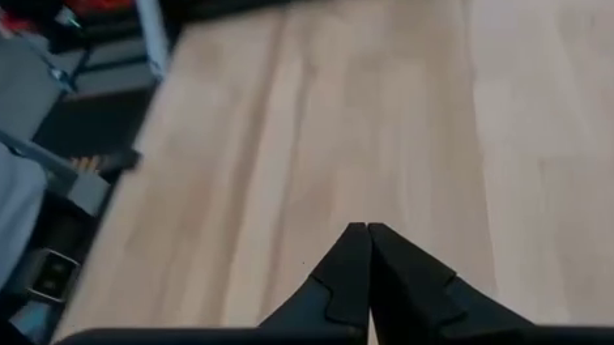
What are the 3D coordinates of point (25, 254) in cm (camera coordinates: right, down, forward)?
(-28.9, 8.4, 44.5)

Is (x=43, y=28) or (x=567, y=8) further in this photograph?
(x=43, y=28)

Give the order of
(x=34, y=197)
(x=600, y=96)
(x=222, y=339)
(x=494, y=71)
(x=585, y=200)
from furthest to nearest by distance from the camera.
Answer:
1. (x=34, y=197)
2. (x=494, y=71)
3. (x=600, y=96)
4. (x=585, y=200)
5. (x=222, y=339)

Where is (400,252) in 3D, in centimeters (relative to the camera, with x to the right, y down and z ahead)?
(2.0, 1.7, 8.7)

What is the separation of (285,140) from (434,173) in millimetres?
170

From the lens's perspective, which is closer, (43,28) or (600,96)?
(600,96)

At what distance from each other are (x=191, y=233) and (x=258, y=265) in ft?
0.301

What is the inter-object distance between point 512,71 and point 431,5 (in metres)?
0.151

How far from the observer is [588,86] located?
14.83 inches

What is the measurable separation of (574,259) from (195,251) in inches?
13.24

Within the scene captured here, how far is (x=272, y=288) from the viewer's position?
379 millimetres

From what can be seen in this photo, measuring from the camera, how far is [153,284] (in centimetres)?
42.6

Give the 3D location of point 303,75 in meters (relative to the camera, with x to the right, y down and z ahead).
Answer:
(-0.003, -0.121, 0.523)

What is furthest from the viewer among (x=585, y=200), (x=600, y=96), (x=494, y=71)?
(x=494, y=71)

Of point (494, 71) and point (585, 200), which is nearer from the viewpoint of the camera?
point (585, 200)

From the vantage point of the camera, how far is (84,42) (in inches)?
30.04

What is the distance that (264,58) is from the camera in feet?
1.865

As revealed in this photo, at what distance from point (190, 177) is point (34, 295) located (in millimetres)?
189

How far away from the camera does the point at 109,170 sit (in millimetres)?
542

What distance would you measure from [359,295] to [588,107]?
1.291ft

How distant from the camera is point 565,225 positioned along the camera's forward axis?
0.320m

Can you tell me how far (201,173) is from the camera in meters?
0.490

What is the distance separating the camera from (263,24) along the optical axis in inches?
24.21
